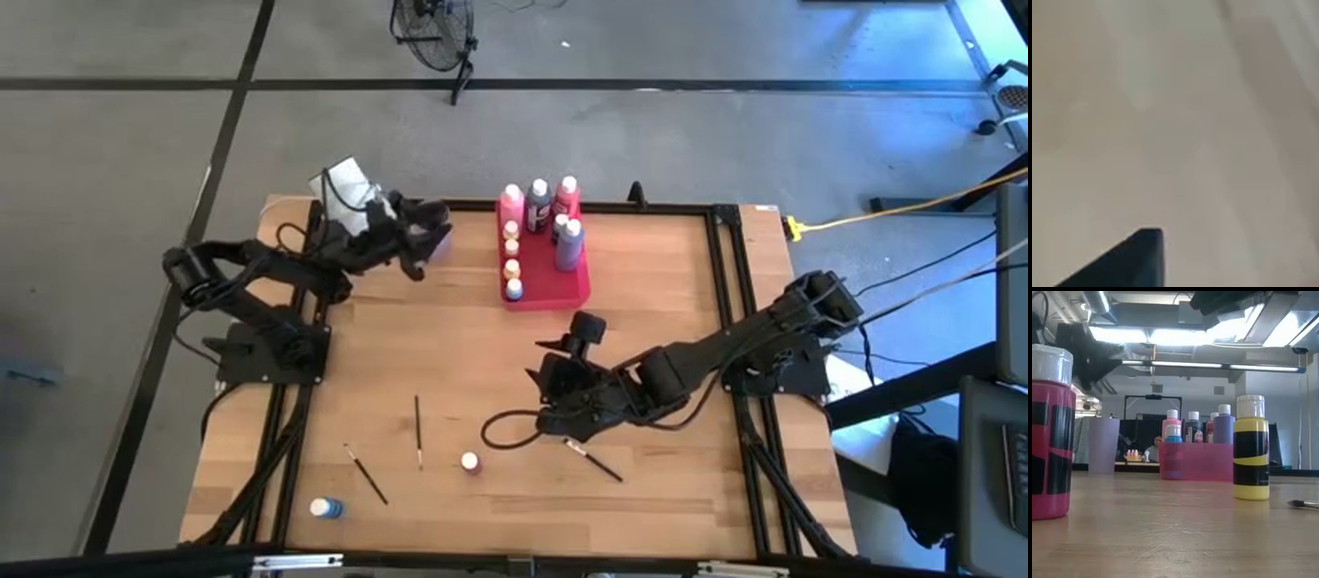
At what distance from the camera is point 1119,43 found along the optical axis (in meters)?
0.432

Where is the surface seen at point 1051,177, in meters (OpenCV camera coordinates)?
(-0.070, 0.020, 0.358)

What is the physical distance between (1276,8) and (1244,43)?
6.0 centimetres

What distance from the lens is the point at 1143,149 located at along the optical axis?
1.276ft

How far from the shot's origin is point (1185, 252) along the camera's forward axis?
0.358m

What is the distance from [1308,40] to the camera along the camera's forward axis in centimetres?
49.9

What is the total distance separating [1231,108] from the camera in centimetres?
43.1

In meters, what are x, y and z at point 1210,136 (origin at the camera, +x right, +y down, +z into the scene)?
(0.025, -0.005, 0.411)

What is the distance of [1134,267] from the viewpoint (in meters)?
0.089

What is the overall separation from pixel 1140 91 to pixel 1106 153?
0.189ft

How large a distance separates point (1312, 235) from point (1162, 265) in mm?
305

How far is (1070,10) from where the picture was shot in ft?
1.426

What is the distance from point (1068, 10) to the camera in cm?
43.4

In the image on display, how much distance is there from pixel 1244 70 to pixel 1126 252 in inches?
14.63

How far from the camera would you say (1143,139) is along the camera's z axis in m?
0.394

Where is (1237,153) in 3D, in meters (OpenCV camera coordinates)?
(0.042, 0.006, 0.410)
